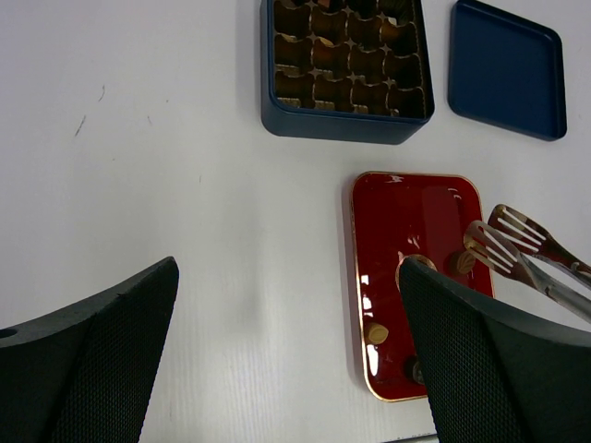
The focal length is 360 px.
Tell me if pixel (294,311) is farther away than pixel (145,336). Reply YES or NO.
YES
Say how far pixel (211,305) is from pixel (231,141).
around 0.171 meters
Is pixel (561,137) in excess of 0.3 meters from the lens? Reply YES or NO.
YES
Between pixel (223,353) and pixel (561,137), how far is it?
around 0.526 meters
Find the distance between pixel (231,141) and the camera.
around 0.388 meters
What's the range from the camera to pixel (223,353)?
around 0.343 meters
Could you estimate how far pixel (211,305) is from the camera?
around 0.349 meters
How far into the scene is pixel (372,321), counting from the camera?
around 0.382 meters
